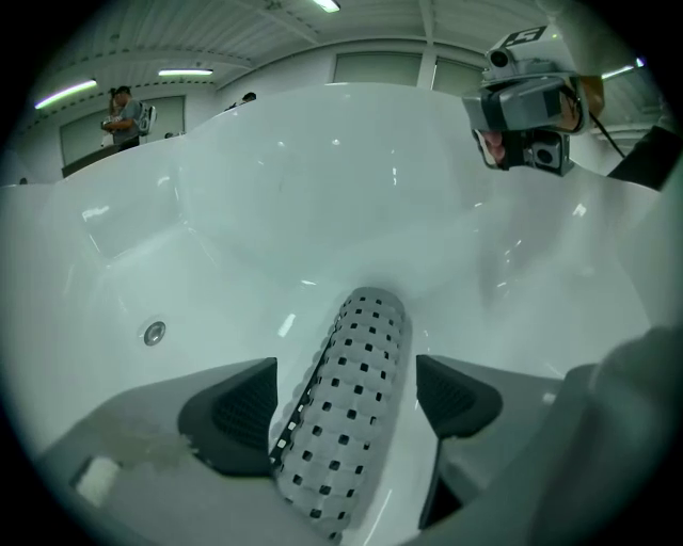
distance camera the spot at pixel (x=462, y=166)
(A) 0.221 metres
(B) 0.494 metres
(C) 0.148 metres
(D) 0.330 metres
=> (A) 0.221 metres
